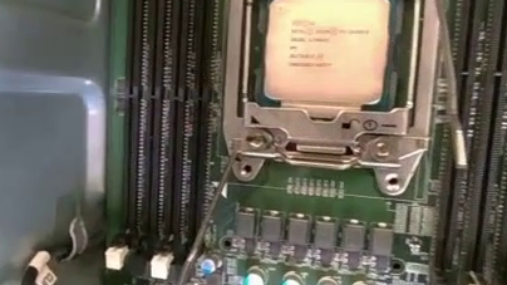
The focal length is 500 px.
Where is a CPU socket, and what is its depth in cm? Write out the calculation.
Location: (331, 50)
Edges: (228, 40), (438, 51)
Size in pixels = sqrt((438 - 228)^2 + (51 - 40)^2) = 210 px
Physical size: about 7.6 cm
Depth = focal length * physical size / size in pixels = 500 * 7.6 / 210 = 18.1 cm
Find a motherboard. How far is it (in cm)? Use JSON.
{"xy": [346, 118], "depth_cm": 17.9}
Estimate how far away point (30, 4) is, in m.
0.166
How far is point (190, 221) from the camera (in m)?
0.210
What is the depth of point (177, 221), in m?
0.211
